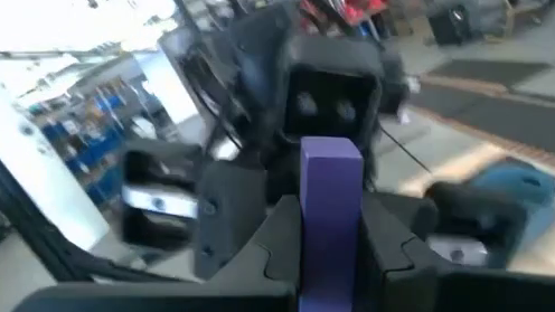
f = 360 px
closer one? pixel column 37, row 141 / pixel column 134, row 67 Answer: pixel column 37, row 141
Can you tell how far pixel column 175, row 166 is from the camera (centimeters)? Answer: roughly 18 cm
how far away is pixel column 102, row 173 from pixel column 517, row 185
[centimeters] Answer: roughly 436 cm
